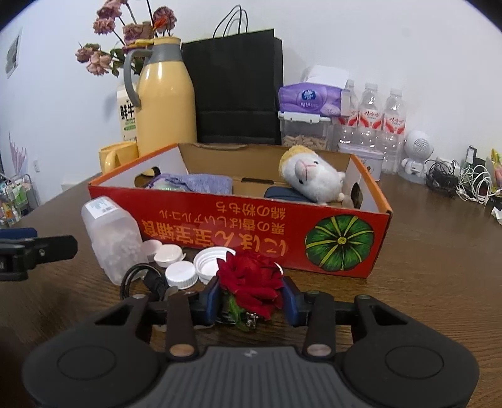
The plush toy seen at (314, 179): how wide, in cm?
4.8 cm
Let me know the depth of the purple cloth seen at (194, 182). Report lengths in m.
0.277 m
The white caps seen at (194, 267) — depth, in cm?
19.7 cm
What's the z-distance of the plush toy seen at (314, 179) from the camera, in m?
0.244 m
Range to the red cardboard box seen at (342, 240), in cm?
18.4 cm
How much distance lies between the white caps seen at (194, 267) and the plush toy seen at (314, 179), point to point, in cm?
15.3 cm
